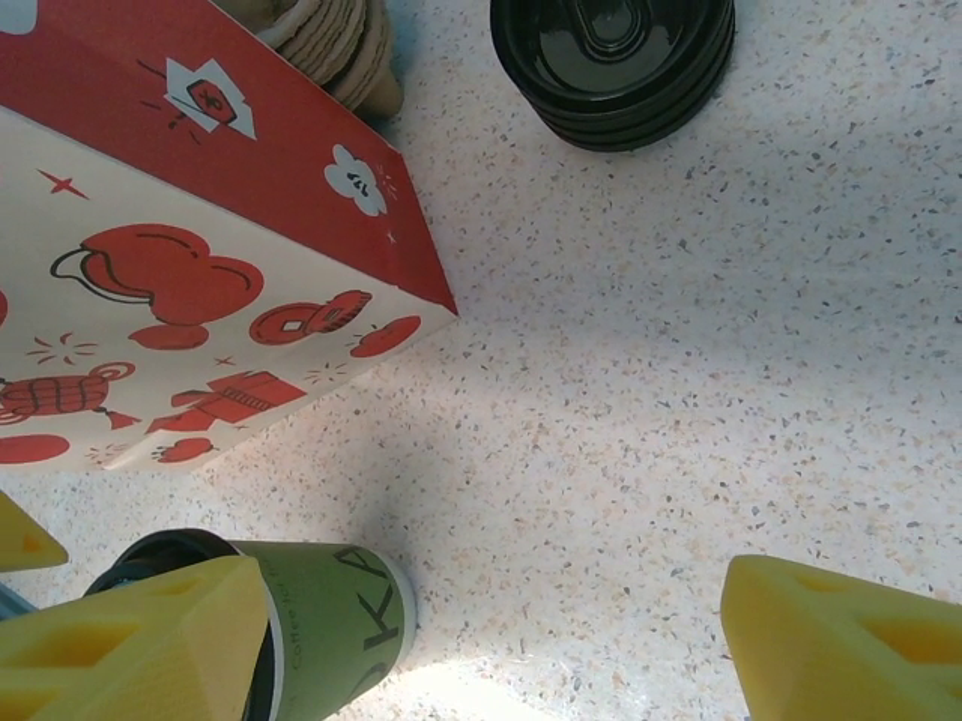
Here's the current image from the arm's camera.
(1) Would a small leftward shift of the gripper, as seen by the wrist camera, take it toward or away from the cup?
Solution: toward
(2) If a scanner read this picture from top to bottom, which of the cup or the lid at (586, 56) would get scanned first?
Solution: the lid
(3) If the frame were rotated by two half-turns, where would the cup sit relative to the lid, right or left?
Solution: left
